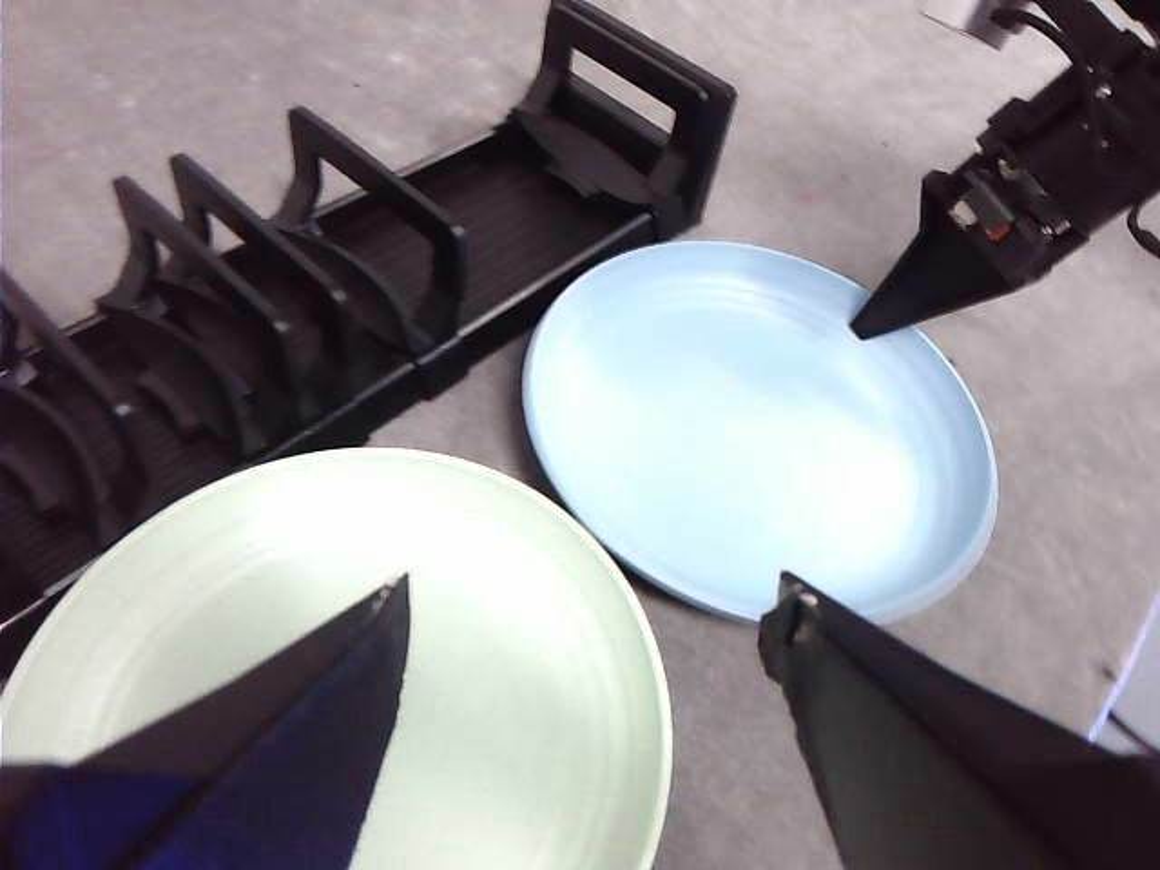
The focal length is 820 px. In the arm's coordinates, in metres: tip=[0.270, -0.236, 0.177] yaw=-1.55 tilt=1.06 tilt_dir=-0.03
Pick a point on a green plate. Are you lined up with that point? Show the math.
Green plate: pixel (530, 756)
Spot straight below the gripper: (546, 860)
Offset right in the image ≈ -0.006 m
Offset up in the image ≈ 0.031 m
Image right, in the arm's axes = (cos(yaw), sin(yaw)) = (cos(-1.55), sin(-1.55)) = (0.021, -1.000)
Image up, in the arm's axes = (-sin(yaw), cos(yaw)) = (1.000, 0.021)
Move = offset right · image right + offset up · image up = -0.006 · (0.021, -1.000) + 0.031 · (1.000, 0.021) = (0.031, 0.007) m
New position = tip + move = (0.270, -0.236) + (0.031, 0.007) = (0.301, -0.229) m
Distance to move = √(0.031² + 0.007²) = 0.032 m
Lined up (within 0.02 m)? 0.032 ≥ 0.02, so no
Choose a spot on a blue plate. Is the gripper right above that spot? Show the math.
Blue plate: pixel (734, 443)
Spot straight below the gripper: (546, 860)
Offset right in the image ≈ 0.078 m
Offset up in the image ≈ 0.169 m
Image right, in the arm's axes = (cos(yaw), sin(yaw)) = (cos(-1.55), sin(-1.55)) = (0.021, -1.000)
Image up, in the arm's axes = (-sin(yaw), cos(yaw)) = (1.000, 0.021)
Move = offset right · image right + offset up · image up = 0.078 · (0.021, -1.000) + 0.169 · (1.000, 0.021) = (0.171, -0.074) m
New position = tip + move = (0.270, -0.236) + (0.171, -0.074) = (0.441, -0.310) m
Distance to move = √(0.171² + (-0.074)²) = 0.186 m
Lined up (within 0.02 m)? 0.186 ≥ 0.02, so no
